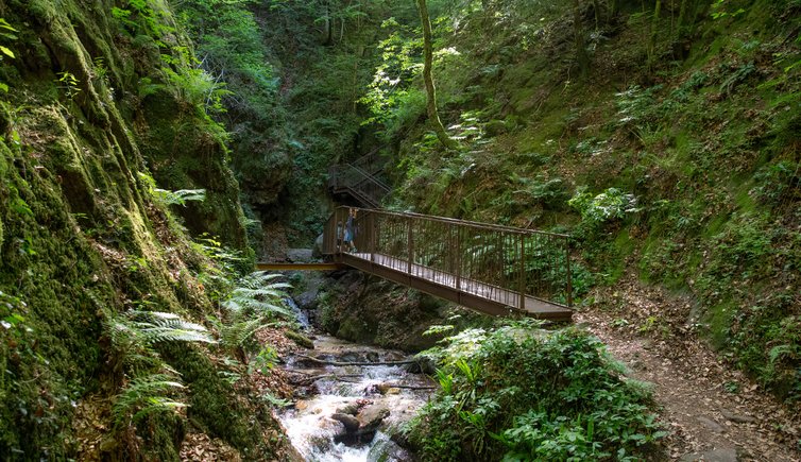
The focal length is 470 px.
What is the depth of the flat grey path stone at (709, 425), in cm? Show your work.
Edge pixels: (697, 416), (723, 432)
True size ≈ 30.9 cm
Apparent size = √((723 − 697)² + (432 − 416)²) = 31 px
Depth = focal length × true size ÷ apparent size = 470 × 30.9 ÷ 31 = 468.5 cm
